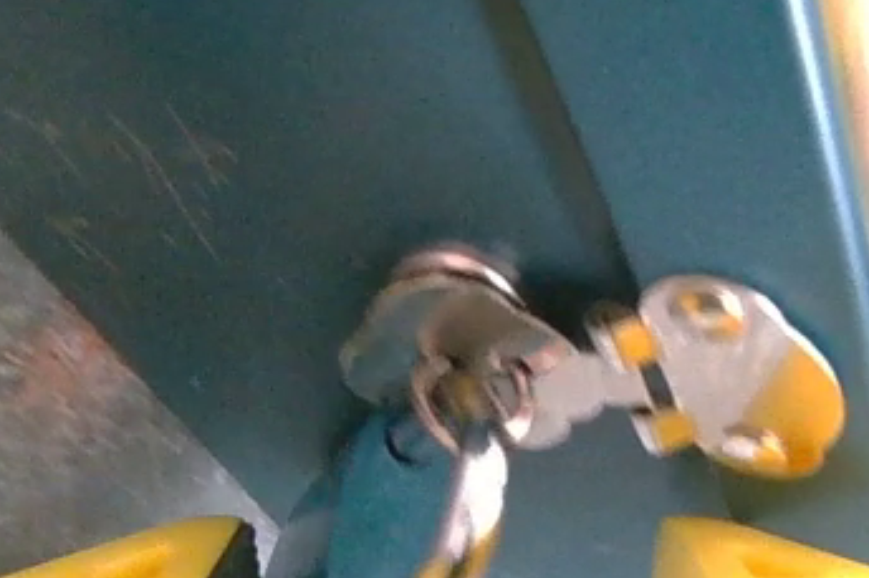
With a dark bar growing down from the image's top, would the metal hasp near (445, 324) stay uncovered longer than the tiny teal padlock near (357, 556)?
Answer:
no
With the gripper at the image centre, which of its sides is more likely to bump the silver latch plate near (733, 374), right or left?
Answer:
right
